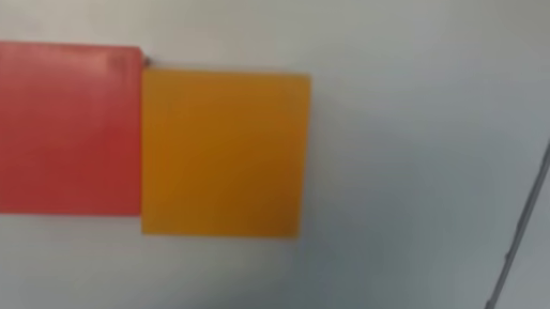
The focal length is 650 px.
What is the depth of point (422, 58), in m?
0.19
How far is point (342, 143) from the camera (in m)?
0.20
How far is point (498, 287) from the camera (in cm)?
20.8
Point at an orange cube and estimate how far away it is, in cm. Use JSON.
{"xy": [226, 153], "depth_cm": 15.7}
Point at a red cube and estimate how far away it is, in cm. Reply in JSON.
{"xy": [56, 128], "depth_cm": 15.5}
